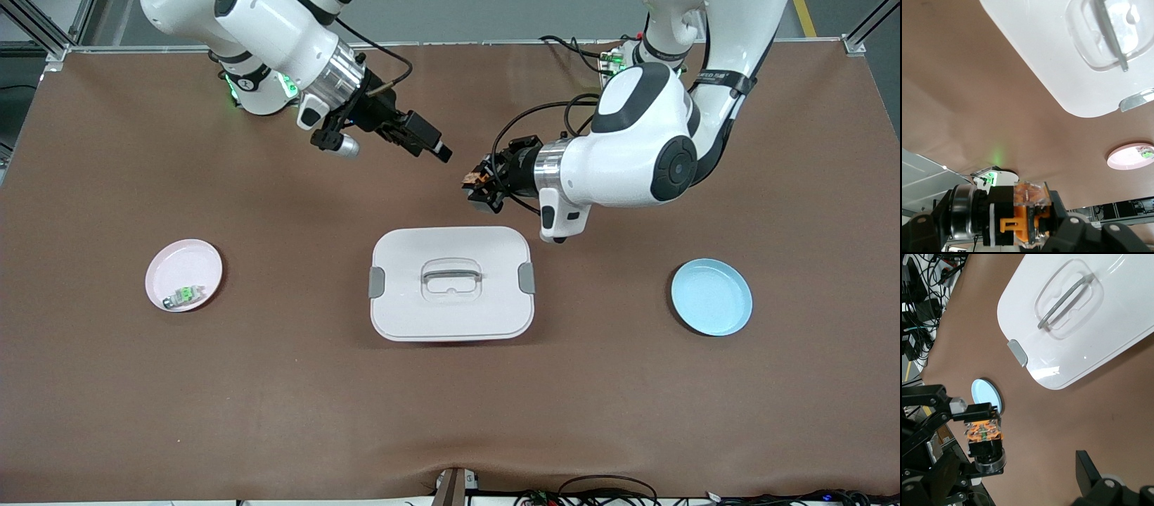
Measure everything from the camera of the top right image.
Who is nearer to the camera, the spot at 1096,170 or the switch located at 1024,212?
The switch located at 1024,212
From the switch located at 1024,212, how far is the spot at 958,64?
431 millimeters
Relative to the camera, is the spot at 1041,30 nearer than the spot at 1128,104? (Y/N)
Y
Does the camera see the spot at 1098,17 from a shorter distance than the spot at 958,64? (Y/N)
Y
